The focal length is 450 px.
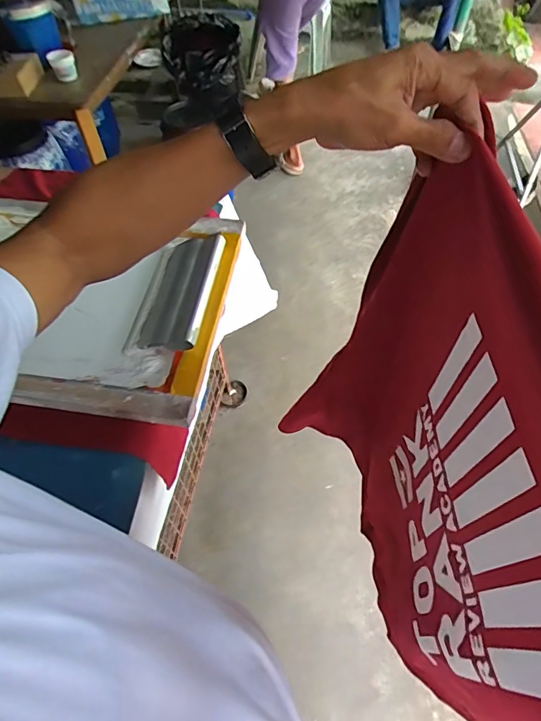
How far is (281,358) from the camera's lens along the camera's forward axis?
6.242 feet

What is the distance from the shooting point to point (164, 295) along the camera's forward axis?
0.82 metres

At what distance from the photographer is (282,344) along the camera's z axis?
6.361ft

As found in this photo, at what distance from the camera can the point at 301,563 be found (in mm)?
1421

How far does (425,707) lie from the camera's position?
3.982 ft

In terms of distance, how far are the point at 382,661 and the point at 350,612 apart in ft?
0.48

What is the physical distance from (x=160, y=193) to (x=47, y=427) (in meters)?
0.48

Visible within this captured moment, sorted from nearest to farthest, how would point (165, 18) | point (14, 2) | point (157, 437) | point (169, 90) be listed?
point (157, 437)
point (14, 2)
point (165, 18)
point (169, 90)

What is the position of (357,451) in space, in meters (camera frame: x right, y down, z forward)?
(0.150, 0.157, 0.772)

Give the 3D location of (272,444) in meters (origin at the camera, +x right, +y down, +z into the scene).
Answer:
(0.008, 0.309, 1.639)

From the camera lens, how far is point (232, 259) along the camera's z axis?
86.9 centimetres

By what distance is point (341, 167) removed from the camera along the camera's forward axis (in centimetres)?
258.9

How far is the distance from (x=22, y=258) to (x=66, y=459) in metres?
0.41

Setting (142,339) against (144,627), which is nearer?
(144,627)

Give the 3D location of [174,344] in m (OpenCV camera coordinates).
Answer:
(-0.156, -0.025, 0.728)

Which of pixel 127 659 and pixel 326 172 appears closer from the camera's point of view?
pixel 127 659

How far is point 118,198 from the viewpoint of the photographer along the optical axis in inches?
14.66

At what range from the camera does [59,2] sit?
1.67 meters

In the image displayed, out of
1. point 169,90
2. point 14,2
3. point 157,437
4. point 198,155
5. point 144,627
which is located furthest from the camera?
point 169,90

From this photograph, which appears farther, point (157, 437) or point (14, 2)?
point (14, 2)

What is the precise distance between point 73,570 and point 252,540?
4.230 ft

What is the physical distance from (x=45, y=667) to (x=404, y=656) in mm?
571

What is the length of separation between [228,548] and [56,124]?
1947 mm
